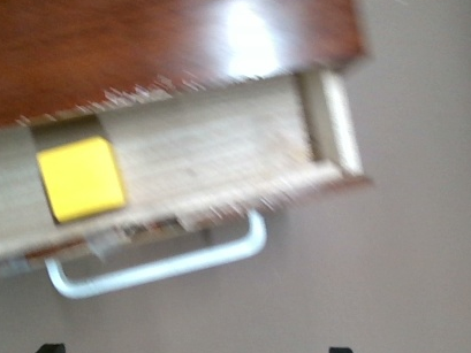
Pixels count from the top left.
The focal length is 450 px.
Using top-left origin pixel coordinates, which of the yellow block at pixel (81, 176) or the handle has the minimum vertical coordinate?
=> The yellow block.
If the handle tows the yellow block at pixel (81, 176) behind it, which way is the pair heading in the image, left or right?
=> Right.
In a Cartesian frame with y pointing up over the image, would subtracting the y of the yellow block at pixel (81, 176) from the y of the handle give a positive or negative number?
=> Negative.
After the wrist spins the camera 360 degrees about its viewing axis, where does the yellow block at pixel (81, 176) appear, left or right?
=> Left.
